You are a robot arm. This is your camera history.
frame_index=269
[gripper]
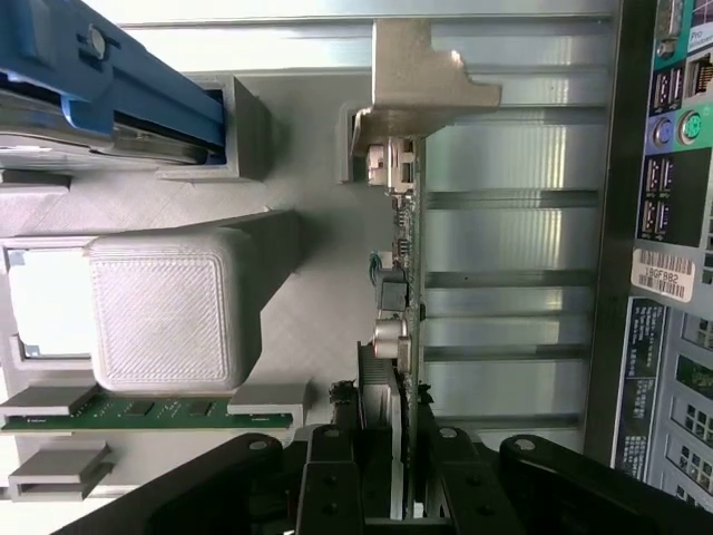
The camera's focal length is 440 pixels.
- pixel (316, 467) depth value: 4 inches.
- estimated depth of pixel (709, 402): 7 inches.
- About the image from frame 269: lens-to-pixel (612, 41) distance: 8 inches.
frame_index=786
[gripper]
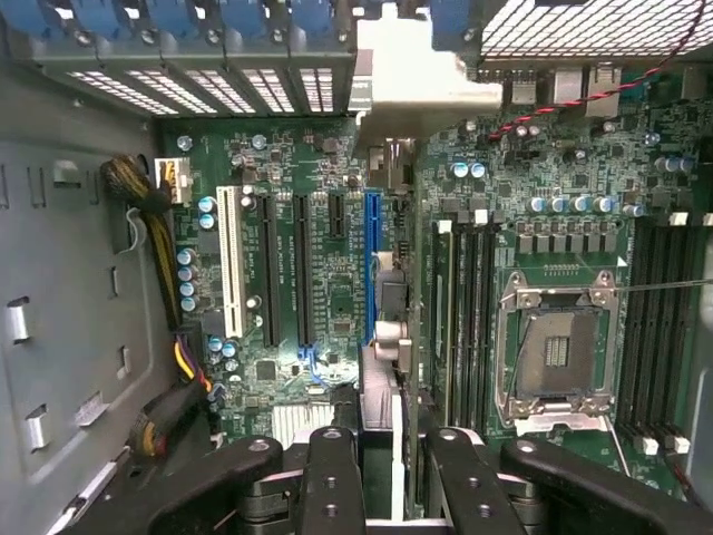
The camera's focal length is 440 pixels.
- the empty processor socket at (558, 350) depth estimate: 11 inches.
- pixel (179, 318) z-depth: 10 inches.
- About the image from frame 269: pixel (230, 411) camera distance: 8 inches.
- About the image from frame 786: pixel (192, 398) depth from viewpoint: 8 inches.
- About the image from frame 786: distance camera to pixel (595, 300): 10 inches.
